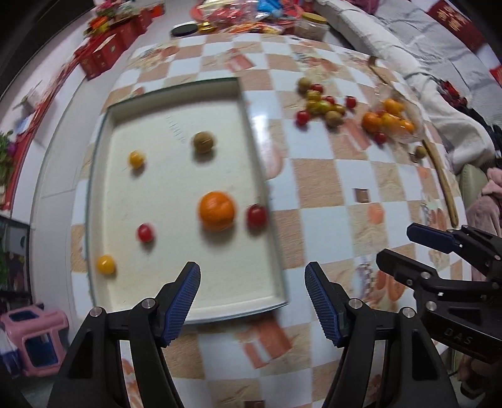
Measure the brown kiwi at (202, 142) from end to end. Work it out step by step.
Physical size ≈ 2.5 cm
Edge pixels: (193, 146), (214, 138)
Apparent size = √((214 - 193)² + (146 - 138)²) = 22 px
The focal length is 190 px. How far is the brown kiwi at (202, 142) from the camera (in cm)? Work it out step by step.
Distance = focal length · physical size / apparent size = 190 · 2.5 / 22 = 21.6 cm
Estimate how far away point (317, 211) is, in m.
0.22
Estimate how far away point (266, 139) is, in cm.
24.4
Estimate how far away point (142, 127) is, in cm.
23.1
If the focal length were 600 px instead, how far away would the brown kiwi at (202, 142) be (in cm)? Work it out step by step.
Distance = focal length · physical size / apparent size = 600 · 2.5 / 22 = 68.2 cm
